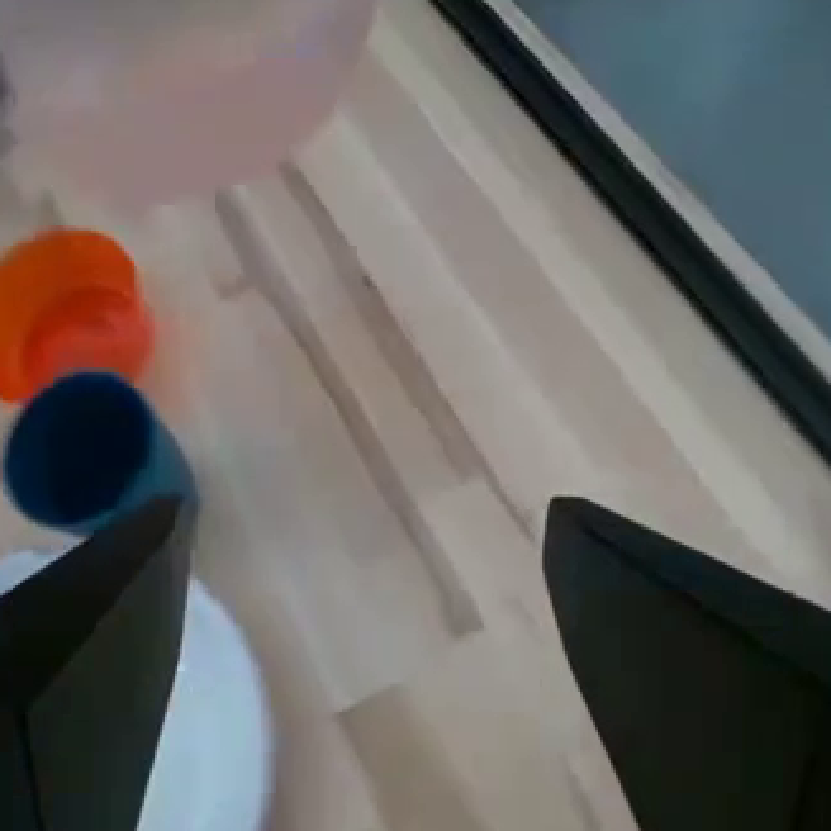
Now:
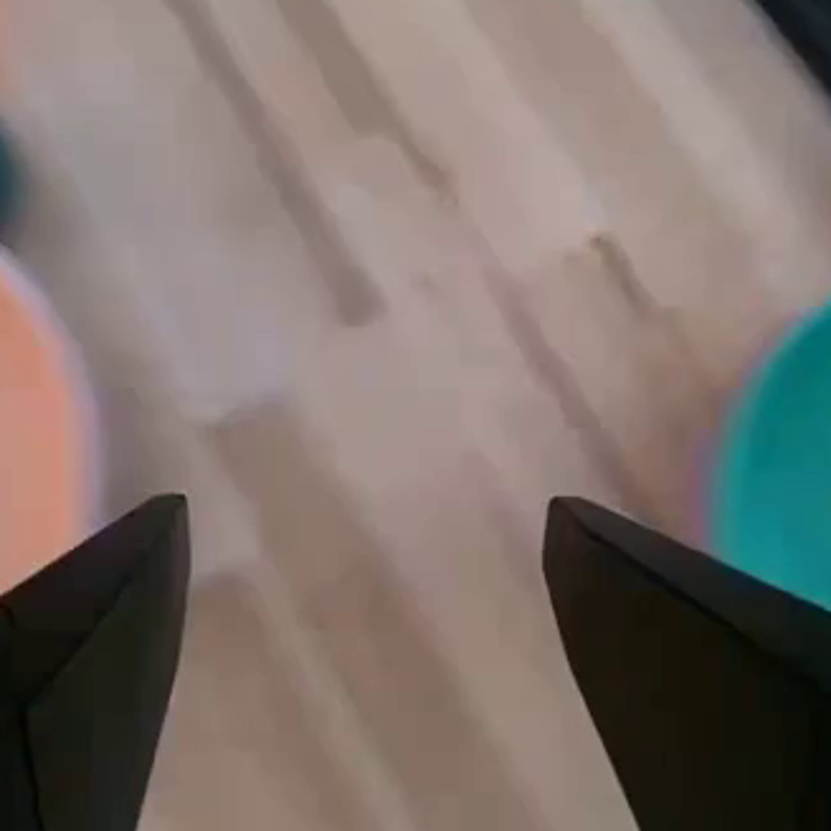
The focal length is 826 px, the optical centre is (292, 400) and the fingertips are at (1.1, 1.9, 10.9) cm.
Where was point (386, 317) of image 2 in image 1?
[483, 630]
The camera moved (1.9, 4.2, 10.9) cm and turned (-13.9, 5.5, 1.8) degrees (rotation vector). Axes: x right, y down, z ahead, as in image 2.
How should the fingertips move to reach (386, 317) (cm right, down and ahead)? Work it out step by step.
Same point in image 1: (483, 630)
Lens distortion: small
With the camera's turn undone = (483, 630) rotated by (13.9, -5.5, -1.8) degrees = (399, 417)
Disparity in y = 417 - 317 = 100 px
Pixels from centre = 417 - 400 = 17 px
Depth = (focal length * move down - pixels from centre * move ahead) / disparity = (826 * 4.2 - 17 * 10.9) / 100 = (3469.2 - 185.3) / 100 = 3283.9 / 100 = 32.8 cm
Right of the camera = (x - centre x) * depth / focal length = (386 - 292) * 32.8 / 826 = 3.7 cm
Down from the camera = (y - centre y) * depth / focal length = (317 - 400) * 32.8 / 826 = -3.3 cm
Offset = (right, down, depth) - fingertips = (3.7, -3.3, 32.8) - (1.1, 1.9, 10.9) = (2.6, -5.2, 21.9) cm
Between the fingers? no
